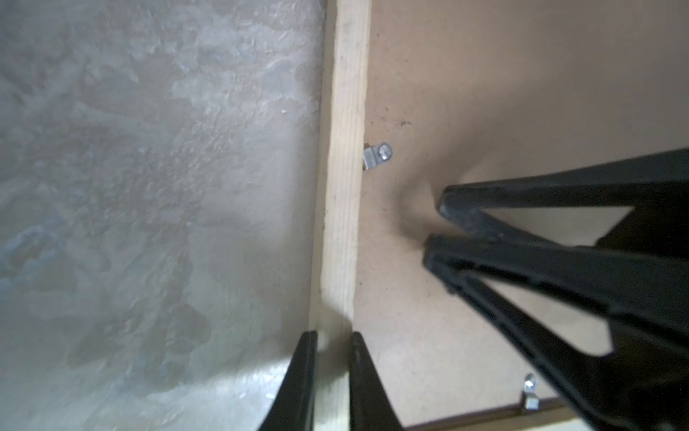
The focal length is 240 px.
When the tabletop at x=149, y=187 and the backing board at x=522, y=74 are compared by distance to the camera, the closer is the tabletop.
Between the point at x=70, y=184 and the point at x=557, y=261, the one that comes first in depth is the point at x=557, y=261.
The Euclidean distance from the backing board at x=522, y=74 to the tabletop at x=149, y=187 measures 18 centimetres.
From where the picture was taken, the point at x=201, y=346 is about 10 centimetres away.
